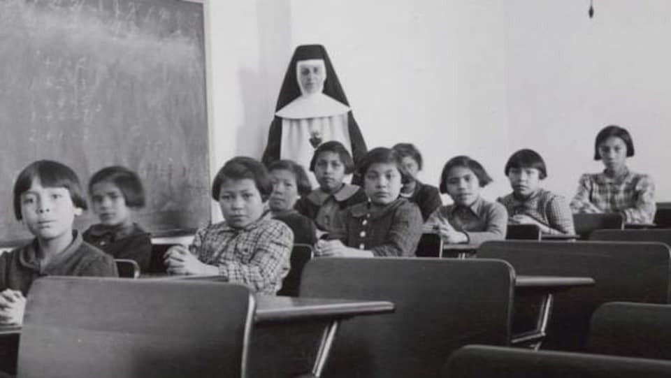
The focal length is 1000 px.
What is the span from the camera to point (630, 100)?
24.3ft

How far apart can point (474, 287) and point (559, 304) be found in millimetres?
709

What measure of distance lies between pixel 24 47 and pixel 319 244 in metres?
1.82

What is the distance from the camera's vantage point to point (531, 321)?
88.8 inches

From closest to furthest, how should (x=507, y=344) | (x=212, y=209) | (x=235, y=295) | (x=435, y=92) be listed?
1. (x=235, y=295)
2. (x=507, y=344)
3. (x=212, y=209)
4. (x=435, y=92)

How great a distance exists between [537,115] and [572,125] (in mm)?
301

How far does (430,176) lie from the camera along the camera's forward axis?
711 cm

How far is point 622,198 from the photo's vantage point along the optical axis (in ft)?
21.7

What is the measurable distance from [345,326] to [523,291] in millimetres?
396

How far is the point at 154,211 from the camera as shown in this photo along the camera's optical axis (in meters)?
5.16

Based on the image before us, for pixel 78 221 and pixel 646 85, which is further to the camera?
pixel 646 85

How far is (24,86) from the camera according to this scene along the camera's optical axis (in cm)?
454

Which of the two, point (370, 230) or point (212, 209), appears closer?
point (370, 230)

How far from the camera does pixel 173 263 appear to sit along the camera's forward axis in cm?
300

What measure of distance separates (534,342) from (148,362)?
102 centimetres

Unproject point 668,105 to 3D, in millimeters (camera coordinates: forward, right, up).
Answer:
(7230, 2401, 605)

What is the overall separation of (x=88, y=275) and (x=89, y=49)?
257 centimetres

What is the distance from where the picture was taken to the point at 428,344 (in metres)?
1.80

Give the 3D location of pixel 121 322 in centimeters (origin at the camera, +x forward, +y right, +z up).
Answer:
(146, -31, -19)

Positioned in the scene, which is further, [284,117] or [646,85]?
[646,85]

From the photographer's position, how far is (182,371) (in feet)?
4.44

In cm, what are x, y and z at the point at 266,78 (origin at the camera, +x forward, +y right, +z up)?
(593, -41, 65)

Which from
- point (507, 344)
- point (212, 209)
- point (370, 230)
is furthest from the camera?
point (212, 209)
